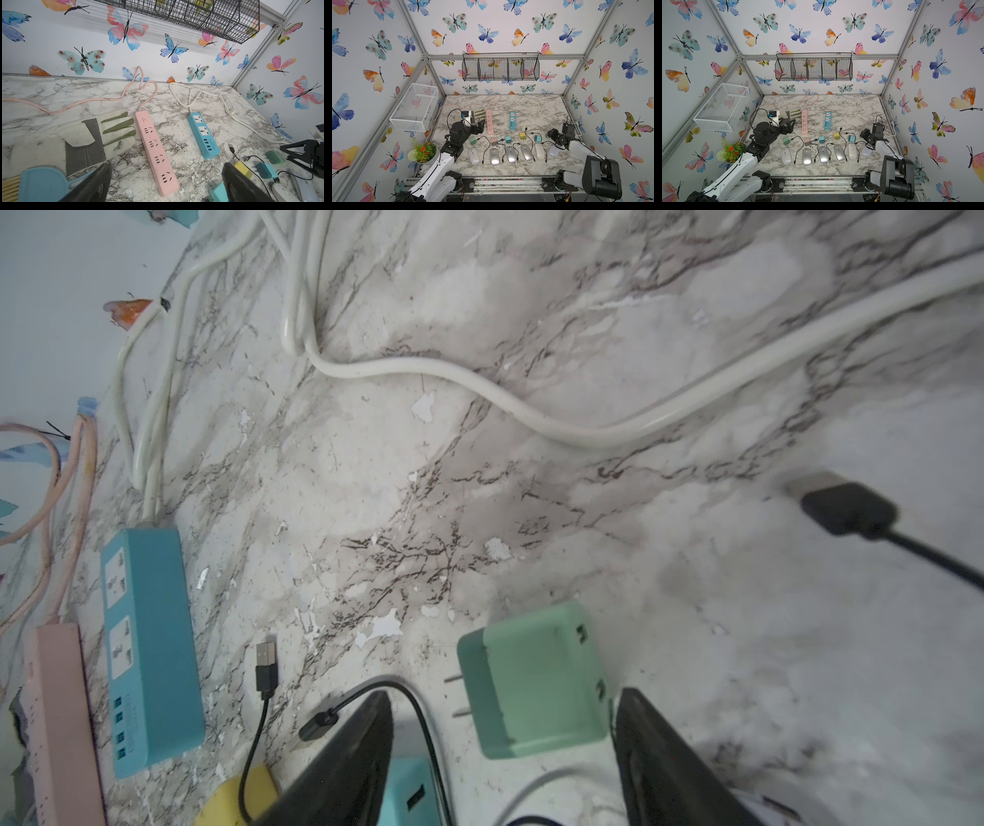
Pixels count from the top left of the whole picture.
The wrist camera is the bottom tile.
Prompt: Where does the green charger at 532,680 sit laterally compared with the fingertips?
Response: Right: 0.012m

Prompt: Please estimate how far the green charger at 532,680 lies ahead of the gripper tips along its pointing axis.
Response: 0.013m

